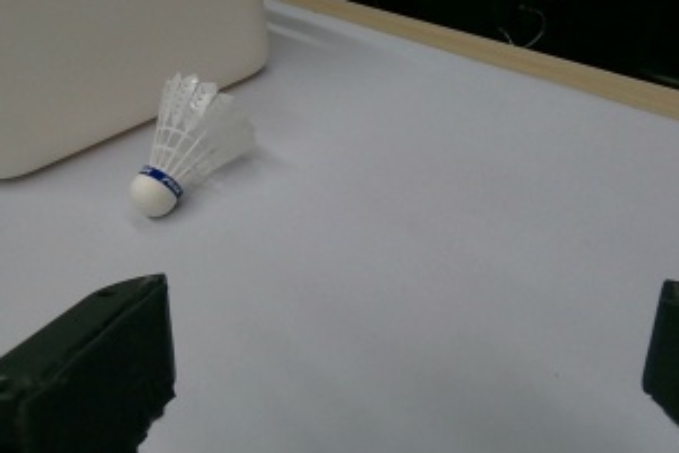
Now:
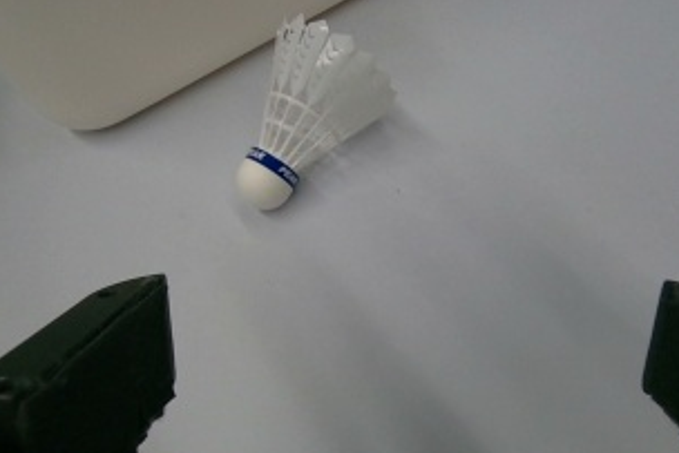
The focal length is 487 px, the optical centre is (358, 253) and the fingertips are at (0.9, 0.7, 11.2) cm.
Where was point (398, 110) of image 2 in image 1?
[260, 148]
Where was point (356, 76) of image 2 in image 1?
[221, 112]
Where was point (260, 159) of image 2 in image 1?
[149, 173]
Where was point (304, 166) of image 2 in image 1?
[187, 183]
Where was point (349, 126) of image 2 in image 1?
[221, 154]
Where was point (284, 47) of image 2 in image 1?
[167, 96]
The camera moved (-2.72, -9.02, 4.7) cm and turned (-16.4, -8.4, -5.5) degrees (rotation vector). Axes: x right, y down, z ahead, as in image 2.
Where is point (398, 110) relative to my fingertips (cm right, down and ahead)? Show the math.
Same point in image 1: (260, 148)
Lens distortion: small
Corrected for the turn = (260, 148) rotated by (16.4, 8.4, 5.5) degrees = (345, -15)
Disparity in y = -15 − 110 = -125 px
Pixels from centre = -15 − 253 = -268 px
Depth = (focal length × move down − pixels from centre × move ahead) / disparity = (487 × (-9.02) − (-268) × 4.7) / (-125) = (-4392.74 − (-1259.6)) / (-125) = -3133.14 / (-125) = 25.1 cm
Right of the camera = (x − centre x) × depth / focal length = (398 − 358) × 25.1 / 487 = 2.1 cm
Down from the camera = (y − centre y) × depth / focal length = (110 − 253) × 25.1 / 487 = -7.4 cm
From the fingertips = (right, down, depth) − fingertips = (2.1, -7.4, 25.1) − (0.9, 0.7, 11.2) = (1.2, -8.1, 13.9) cm
Between the fingers? no
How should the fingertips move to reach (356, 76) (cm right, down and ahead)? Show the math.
Same point in image 1: (221, 112)
Lens distortion: small
Corrected for the turn = (221, 112) rotated by (16.4, 8.4, 5.5) degrees = (305, -62)
Disparity in y = -62 − 76 = -138 px
Pixels from centre = -62 − 253 = -315 px
Depth = (focal length × move down − pixels from centre × move ahead) / disparity = (487 × (-9.02) − (-315) × 4.7) / (-138) = (-4392.74 − (-1480.5)) / (-138) = -2912.24 / (-138) = 21.1 cm
Right of the camera = (x − centre x) × depth / focal length = (356 − 358) × 21.1 / 487 = -0.1 cm
Down from the camera = (y − centre y) × depth / focal length = (76 − 253) × 21.1 / 487 = -7.7 cm
From the fingertips = (right, down, depth) − fingertips = (-0.1, -7.7, 21.1) − (0.9, 0.7, 11.2) = (-1.0, -8.4, 9.9) cm
Between the fingers? no
